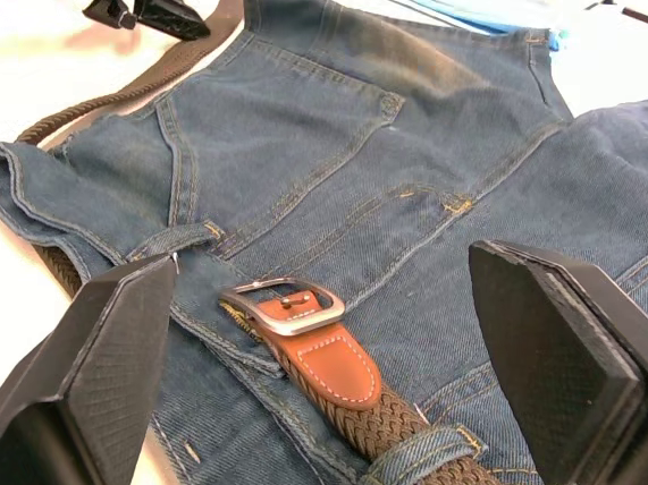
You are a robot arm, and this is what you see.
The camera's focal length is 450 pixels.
The image puts point (x=637, y=236) at a depth of 268 mm.
Seen from the camera, point (x=66, y=224) lies at a depth of 204 mm.
The 3D distance between point (x=637, y=236) and point (x=275, y=205) comes to 216 mm.
Checking point (x=638, y=155) against point (x=275, y=205), the farther from the camera turns out to be point (x=638, y=155).
The estimated depth of point (x=632, y=433) from the camera is 60 mm.
Point (x=398, y=85) has a depth from the camera of 360 mm.
From the viewpoint of this photo, point (x=146, y=414) is 81 mm away.
